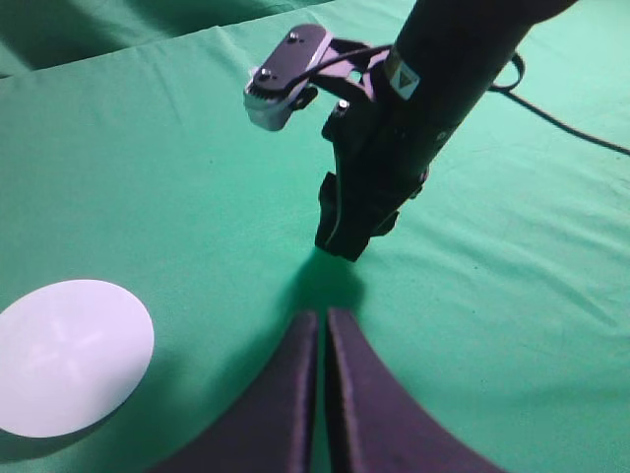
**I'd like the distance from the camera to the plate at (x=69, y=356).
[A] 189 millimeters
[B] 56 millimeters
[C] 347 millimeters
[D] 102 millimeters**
[C]

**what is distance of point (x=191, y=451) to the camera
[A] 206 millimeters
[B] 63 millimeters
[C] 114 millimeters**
[B]

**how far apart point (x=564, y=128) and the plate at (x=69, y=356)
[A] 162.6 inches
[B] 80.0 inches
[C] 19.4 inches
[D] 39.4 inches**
[C]

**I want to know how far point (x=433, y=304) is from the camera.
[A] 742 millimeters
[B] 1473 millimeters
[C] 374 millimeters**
[C]

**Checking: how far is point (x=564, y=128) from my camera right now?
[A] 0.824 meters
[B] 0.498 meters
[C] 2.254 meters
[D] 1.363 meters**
[B]

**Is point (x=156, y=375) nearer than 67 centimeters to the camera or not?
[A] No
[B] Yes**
[B]

